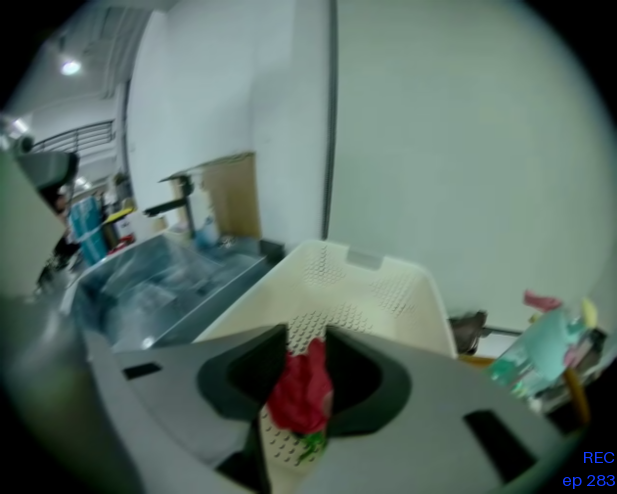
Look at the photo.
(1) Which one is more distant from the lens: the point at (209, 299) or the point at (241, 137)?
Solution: The point at (241, 137).
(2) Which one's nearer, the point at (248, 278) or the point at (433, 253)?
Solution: The point at (248, 278).
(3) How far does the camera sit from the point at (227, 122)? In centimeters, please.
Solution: 31.6 centimeters.
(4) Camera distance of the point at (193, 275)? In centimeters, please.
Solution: 22.0 centimeters.
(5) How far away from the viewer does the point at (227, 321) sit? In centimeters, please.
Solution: 14.2 centimeters.
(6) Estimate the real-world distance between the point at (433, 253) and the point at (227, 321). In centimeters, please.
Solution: 57.7 centimeters.
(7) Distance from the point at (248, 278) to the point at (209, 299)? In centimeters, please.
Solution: 7.9 centimeters.
